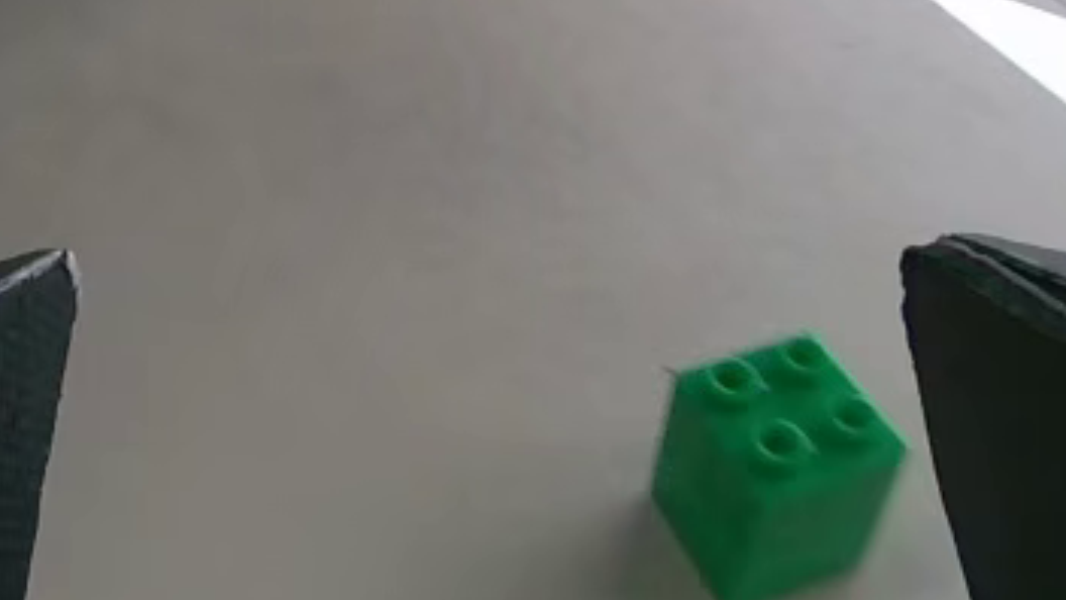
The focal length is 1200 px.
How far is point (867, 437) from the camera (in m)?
0.202
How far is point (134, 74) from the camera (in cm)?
34.8
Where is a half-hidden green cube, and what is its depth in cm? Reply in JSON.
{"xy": [782, 456], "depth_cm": 20.2}
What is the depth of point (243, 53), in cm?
35.4
